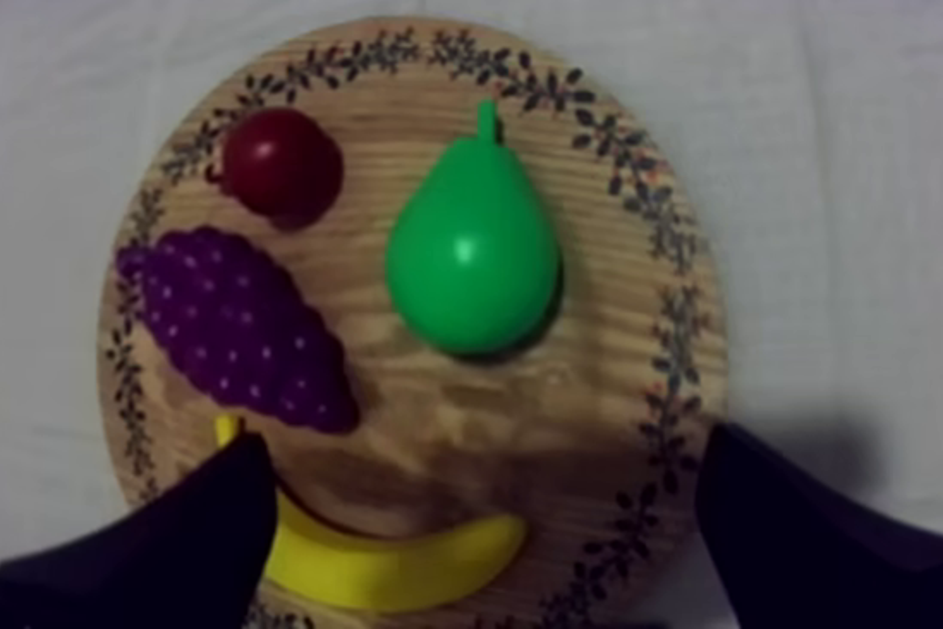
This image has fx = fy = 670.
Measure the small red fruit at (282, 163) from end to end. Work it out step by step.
Real span ≈ 4.9 cm
Opposite edges: (252, 210), (312, 120)
Apparent span = √((312 − 252)² + (210 − 120)²) = 108 px
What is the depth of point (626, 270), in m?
0.267
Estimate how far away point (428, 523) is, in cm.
29.1
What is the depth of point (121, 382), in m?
0.336
